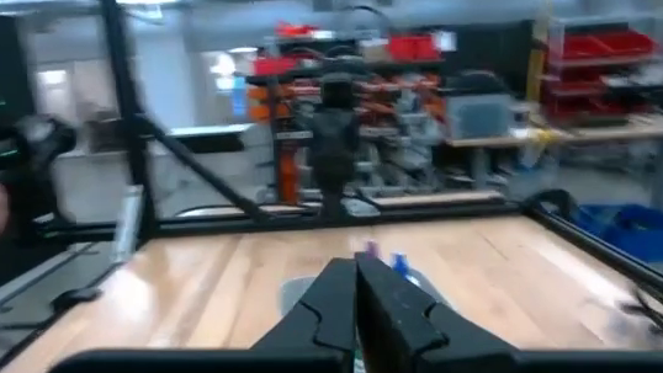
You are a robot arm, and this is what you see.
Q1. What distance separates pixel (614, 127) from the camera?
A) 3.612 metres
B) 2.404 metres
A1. B

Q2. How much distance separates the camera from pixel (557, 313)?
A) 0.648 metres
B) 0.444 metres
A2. B

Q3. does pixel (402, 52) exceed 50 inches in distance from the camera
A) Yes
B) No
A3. A

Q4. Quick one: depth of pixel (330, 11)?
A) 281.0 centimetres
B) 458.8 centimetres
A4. B

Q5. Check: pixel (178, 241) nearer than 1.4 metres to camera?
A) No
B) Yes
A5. B

